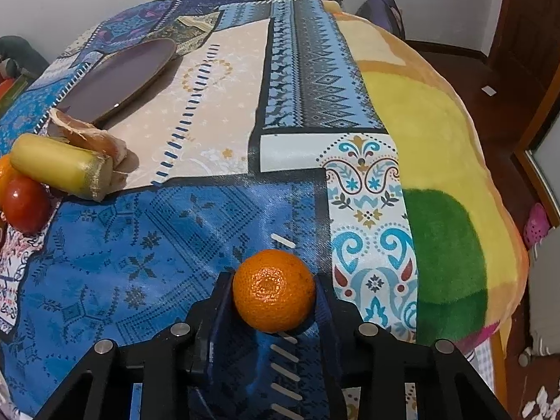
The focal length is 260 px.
Question: The lone mandarin width? In centimeters, please.
Answer: Around 3.5 centimeters, I'd say.

Question: How far from the camera would you say the plate is? In centimeters, please.
Answer: Looks like 26.7 centimeters.

Question: Which is the more faraway one, the orange peel or the lone mandarin?
Answer: I think the orange peel.

